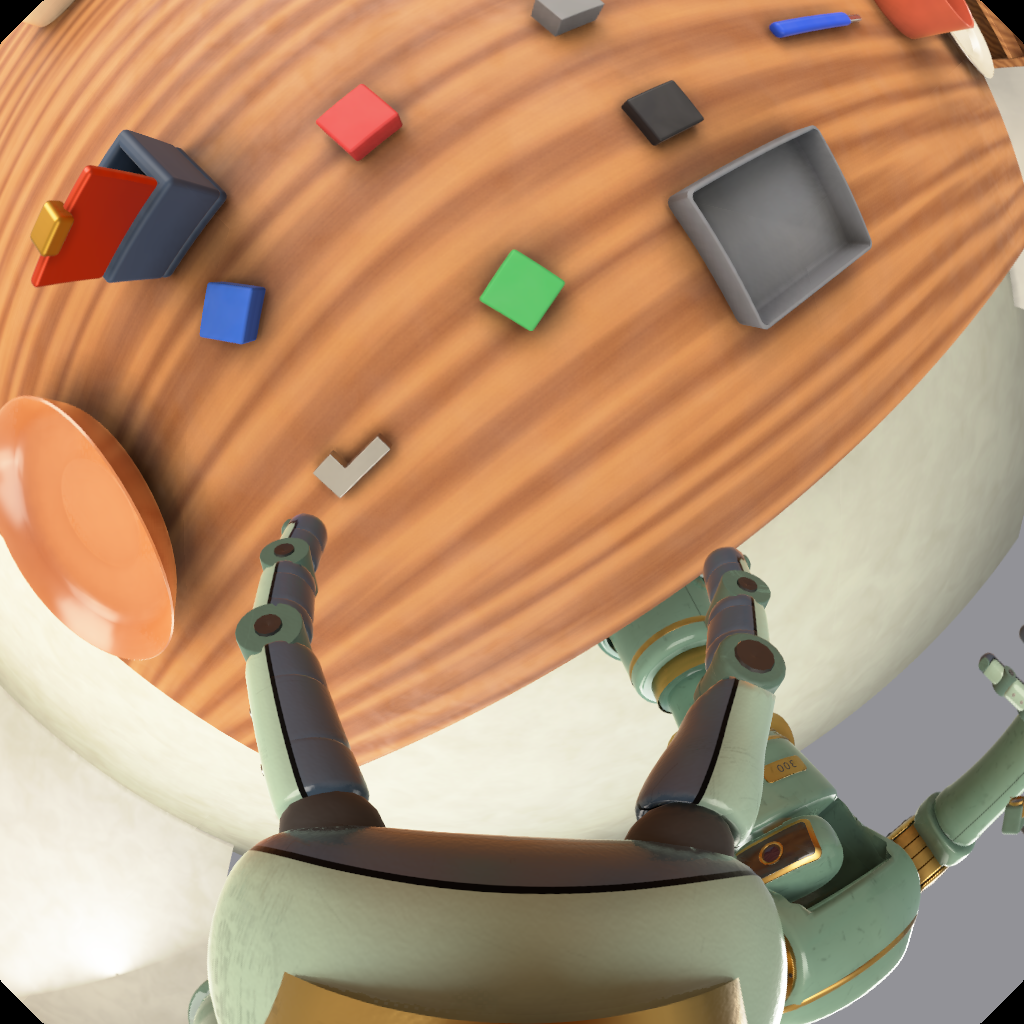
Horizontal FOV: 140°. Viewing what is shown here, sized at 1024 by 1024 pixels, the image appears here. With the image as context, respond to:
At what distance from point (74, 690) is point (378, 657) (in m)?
3.514

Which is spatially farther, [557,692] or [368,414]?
[557,692]

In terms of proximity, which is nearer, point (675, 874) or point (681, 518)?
point (675, 874)

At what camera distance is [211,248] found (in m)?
0.180

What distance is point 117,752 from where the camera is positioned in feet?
6.742

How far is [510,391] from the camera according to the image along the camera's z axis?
0.252m

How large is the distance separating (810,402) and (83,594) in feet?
2.331

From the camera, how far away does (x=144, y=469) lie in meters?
0.244

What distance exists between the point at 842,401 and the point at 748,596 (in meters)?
0.330

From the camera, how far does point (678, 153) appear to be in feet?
0.589

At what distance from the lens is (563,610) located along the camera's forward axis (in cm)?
34.6

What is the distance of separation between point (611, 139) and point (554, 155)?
3.9 cm

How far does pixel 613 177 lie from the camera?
0.189 m

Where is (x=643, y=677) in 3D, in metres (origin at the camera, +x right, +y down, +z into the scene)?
(0.183, 0.230, 0.532)

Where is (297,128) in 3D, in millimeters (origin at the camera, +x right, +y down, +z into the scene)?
(-129, -231, 151)

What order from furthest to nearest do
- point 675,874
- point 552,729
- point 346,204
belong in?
point 552,729 → point 346,204 → point 675,874

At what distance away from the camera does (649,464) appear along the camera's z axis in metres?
0.286

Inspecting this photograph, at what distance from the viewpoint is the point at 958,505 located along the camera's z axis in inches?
59.40

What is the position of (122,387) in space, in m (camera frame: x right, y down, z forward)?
(-0.296, -0.095, 0.210)

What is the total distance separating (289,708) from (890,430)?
202.4cm

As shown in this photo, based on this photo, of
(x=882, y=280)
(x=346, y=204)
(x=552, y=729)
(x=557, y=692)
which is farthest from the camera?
(x=552, y=729)

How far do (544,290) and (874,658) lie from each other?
137.40 inches
